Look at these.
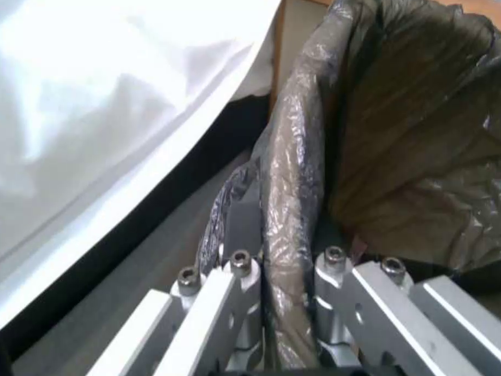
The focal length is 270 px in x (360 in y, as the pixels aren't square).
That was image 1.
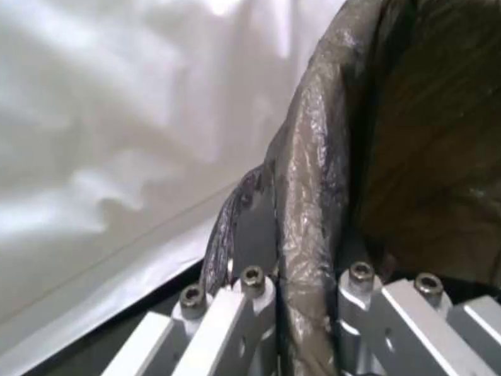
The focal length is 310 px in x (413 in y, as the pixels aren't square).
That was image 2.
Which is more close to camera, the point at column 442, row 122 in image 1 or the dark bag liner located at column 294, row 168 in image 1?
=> dark bag liner located at column 294, row 168 in image 1
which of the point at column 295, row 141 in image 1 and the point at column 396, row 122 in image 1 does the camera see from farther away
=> point at column 396, row 122 in image 1
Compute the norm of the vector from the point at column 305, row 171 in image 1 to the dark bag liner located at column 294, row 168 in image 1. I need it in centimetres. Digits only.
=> 0.5
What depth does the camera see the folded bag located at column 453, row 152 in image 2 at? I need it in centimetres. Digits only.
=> 18.7
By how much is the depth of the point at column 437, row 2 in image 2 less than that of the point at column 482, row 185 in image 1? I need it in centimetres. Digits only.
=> 5.8
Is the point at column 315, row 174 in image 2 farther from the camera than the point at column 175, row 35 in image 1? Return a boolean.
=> false
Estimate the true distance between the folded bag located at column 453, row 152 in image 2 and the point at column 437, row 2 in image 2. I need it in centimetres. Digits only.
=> 8.1
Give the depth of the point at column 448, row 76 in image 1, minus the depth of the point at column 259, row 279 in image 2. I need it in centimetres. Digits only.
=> 7.2
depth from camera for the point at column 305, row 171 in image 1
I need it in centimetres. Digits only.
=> 10.9
